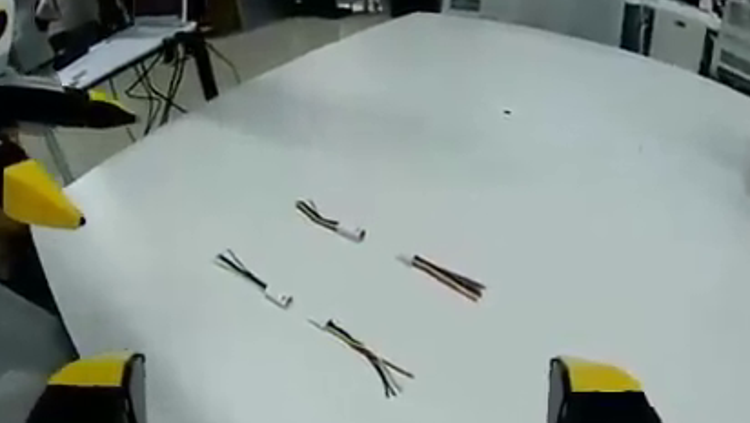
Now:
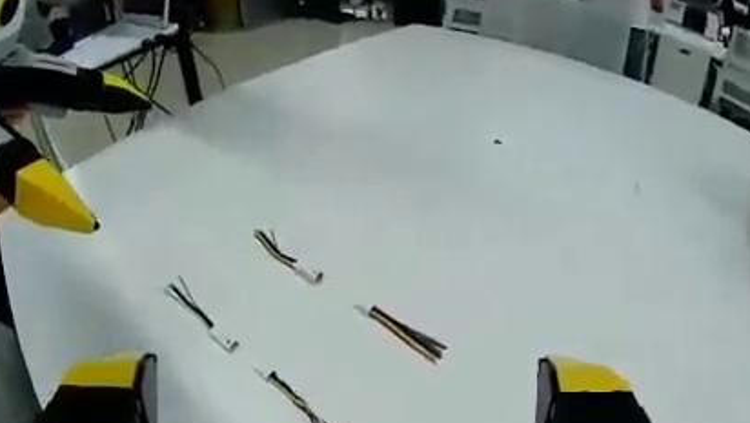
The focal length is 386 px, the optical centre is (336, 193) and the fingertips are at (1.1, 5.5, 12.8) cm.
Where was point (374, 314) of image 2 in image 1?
[416, 262]
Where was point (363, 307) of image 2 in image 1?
[405, 257]
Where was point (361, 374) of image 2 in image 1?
[410, 315]
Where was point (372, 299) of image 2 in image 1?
[412, 251]
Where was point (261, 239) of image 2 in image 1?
[302, 208]
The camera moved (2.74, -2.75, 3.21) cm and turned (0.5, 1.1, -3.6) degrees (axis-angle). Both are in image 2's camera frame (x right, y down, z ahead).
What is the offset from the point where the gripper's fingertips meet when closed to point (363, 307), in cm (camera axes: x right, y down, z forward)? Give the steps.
In image 1: (405, 257)
Lens distortion: small
Without the rotation = (405, 257) rotated by (-0.5, -1.1, 3.6) degrees = (393, 264)
Shift in y = 264 - 307 = -43 px
Pixels from centre = 264 - 193 = 71 px
Depth = (focal length · move down - pixels from centre · move ahead) / shift = (386 · (-2.75) - 71 · 3.21) / (-43) = (-1061.5 - 227.91) / (-43) = -1289.41 / (-43) = 30.0 cm
Right of the camera ≈ 2.1 cm
Down from the camera ≈ 9.1 cm
Offset = (right, down, depth) - fingertips = (2.1, 9.1, 30.0) - (1.1, 5.5, 12.8) = (1.0, 3.6, 17.2) cm
Between the fingers? no
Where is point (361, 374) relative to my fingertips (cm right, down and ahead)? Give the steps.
In image 1: (410, 315)
Lens distortion: too large to triangulate
Depth ≈ 24.6 cm
Right of the camera ≈ 1.7 cm
Down from the camera ≈ 12.6 cm
Offset = (right, down, depth) - fingertips = (1.7, 12.6, 24.6) - (1.1, 5.5, 12.8) = (0.6, 7.1, 11.8) cm
Between the fingers? no
